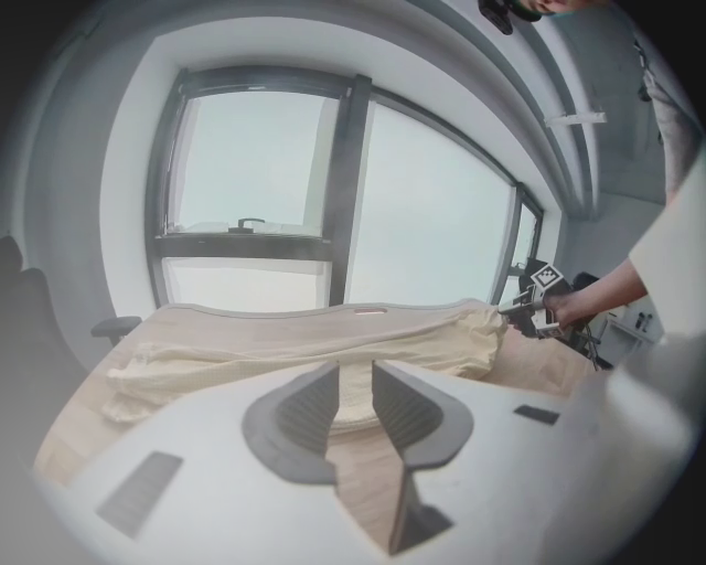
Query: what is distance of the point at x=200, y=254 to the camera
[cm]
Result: 58.8
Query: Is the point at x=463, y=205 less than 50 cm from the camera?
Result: No
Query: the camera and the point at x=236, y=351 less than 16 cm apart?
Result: No
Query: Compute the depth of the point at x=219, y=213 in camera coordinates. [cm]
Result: 61.5
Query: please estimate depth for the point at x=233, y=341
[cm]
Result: 31.0
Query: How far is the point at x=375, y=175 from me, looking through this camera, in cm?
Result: 77.8
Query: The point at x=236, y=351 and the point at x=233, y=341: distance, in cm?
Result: 3.7
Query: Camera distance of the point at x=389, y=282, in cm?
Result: 100.4
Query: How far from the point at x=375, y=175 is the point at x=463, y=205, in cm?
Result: 71.7
